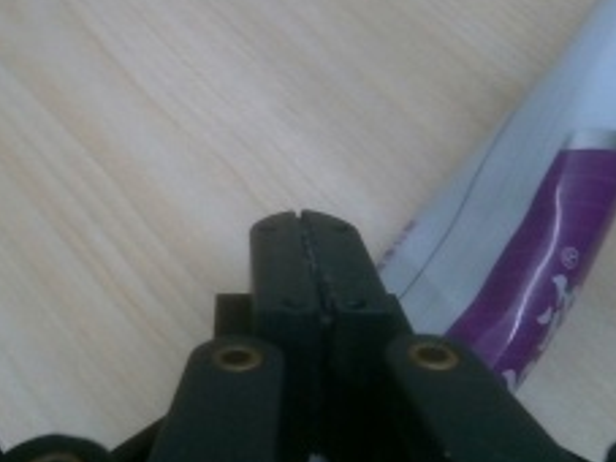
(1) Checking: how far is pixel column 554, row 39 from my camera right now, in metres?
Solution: 0.156 m
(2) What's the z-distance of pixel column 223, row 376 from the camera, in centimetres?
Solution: 6.7 cm
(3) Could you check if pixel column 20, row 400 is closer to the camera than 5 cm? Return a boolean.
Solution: false
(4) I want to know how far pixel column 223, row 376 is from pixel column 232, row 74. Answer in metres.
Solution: 0.097 m
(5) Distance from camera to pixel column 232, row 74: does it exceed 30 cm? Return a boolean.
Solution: false
